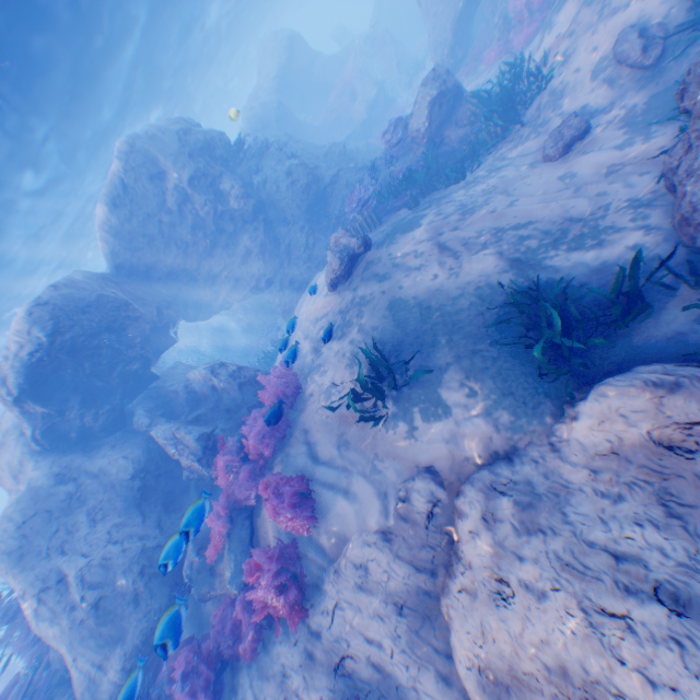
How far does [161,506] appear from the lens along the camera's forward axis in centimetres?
991

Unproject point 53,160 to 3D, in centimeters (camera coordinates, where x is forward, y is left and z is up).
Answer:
(1553, 1318, 842)

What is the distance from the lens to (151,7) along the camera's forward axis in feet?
50.9

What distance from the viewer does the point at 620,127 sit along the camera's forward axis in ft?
25.3

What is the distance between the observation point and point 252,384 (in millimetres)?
11094

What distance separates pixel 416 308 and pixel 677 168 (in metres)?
4.45

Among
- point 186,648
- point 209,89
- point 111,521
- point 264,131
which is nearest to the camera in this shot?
point 186,648

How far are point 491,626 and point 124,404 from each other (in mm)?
12075

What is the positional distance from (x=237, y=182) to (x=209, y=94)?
2780cm

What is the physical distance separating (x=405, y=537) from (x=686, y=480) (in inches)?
153

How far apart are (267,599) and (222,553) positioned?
6.94 ft

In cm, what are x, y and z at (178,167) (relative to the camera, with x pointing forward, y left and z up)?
(1328, 650, 691)

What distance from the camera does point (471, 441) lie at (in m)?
5.89

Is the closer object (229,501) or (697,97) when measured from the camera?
(697,97)

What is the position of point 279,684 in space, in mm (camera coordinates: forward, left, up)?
(5996, 1209, -5724)

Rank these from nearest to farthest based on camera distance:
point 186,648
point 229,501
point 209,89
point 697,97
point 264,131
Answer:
point 697,97, point 186,648, point 229,501, point 264,131, point 209,89

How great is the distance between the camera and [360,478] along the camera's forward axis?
6.70 m

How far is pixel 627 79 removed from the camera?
795 centimetres

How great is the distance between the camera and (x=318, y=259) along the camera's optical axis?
15938 millimetres

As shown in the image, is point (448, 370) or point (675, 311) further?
point (448, 370)

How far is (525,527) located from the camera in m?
4.54

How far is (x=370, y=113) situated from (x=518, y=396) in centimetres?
2643

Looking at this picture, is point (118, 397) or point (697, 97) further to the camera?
point (118, 397)
